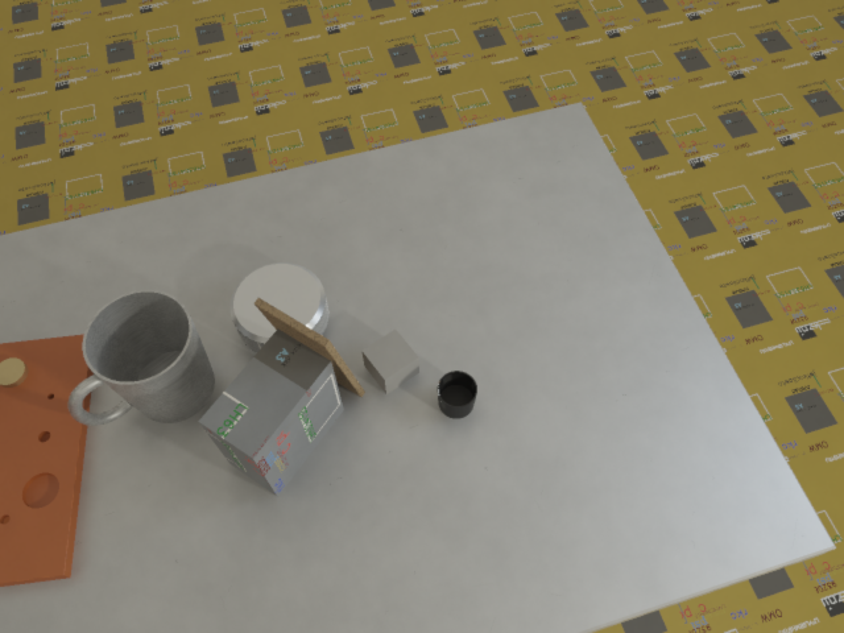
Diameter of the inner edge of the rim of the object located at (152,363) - 7.9 cm
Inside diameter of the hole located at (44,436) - 1.0 cm
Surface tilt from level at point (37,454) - 0°
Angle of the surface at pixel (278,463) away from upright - 0°
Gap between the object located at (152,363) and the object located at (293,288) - 3.3 cm
